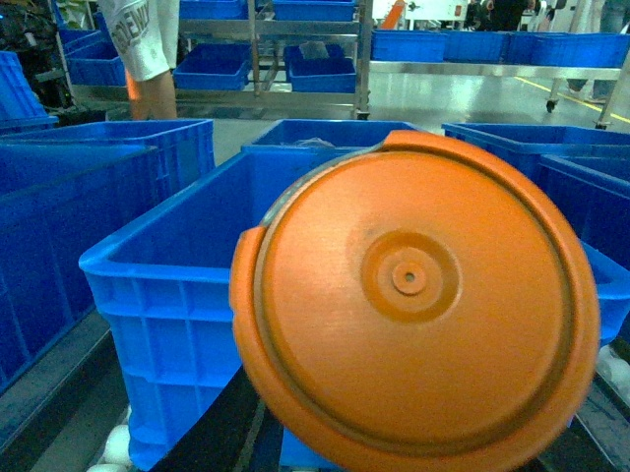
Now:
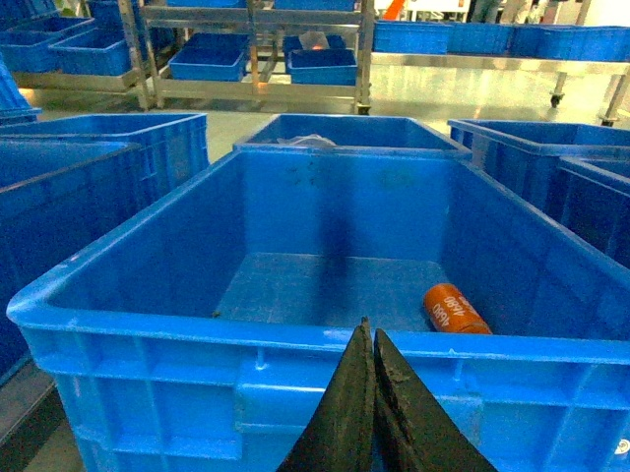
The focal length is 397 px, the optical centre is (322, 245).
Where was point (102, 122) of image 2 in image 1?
[114, 129]
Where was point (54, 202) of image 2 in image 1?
[85, 196]
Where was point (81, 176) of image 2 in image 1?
[106, 174]
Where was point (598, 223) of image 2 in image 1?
[574, 213]
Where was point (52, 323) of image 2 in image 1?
[115, 272]
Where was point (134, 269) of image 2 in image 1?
[165, 245]
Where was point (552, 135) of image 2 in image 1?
[542, 137]
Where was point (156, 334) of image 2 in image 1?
[196, 279]
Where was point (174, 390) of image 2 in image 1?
[207, 329]
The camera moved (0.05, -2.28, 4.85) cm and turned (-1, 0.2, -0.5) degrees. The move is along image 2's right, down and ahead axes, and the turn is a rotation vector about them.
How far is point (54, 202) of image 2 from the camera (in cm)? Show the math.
Same point in image 1: (85, 196)
Lens distortion: small
Corrected for the turn = (85, 196) rotated by (1, -0.2, 0.5) degrees = (83, 187)
Disparity in x = 83 - 54 = 29 px
Pixels from centre = 83 - 322 = -239 px
Depth = (focal length · move right - pixels from centre · move ahead) / disparity = (397 · 0.05 - (-239) · 4.85) / 29 = (19.85 - (-1159.15)) / 29 = 1179 / 29 = 40.7 cm
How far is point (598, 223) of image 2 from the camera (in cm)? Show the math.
Same point in image 1: (574, 213)
Lens distortion: small
Corrected for the turn = (574, 213) rotated by (1, -0.2, 0.5) degrees = (573, 208)
Disparity in x = 573 - 598 = -25 px
Pixels from centre = 573 - 322 = 251 px
Depth = (focal length · move right - pixels from centre · move ahead) / disparity = (397 · 0.05 - 251 · 4.85) / (-25) = (19.85 - 1217.35) / (-25) = -1197.5 / (-25) = 47.9 cm
